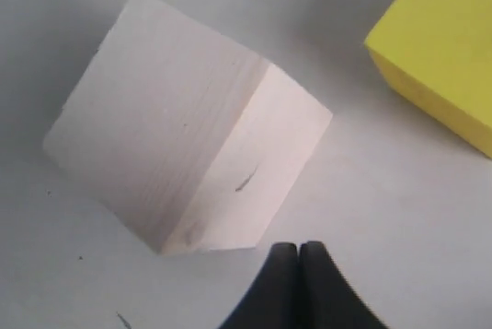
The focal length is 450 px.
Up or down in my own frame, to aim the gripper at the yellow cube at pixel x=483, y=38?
Move the gripper up.
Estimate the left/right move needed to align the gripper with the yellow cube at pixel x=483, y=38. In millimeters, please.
Approximately 63 mm to the right.
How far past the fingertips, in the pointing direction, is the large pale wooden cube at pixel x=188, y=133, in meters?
Approximately 0.063 m.
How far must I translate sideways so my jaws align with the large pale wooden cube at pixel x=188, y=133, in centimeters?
Estimate: 4.0 cm to the left.
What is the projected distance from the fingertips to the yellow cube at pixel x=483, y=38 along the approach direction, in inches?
Approx. 2.2 in.
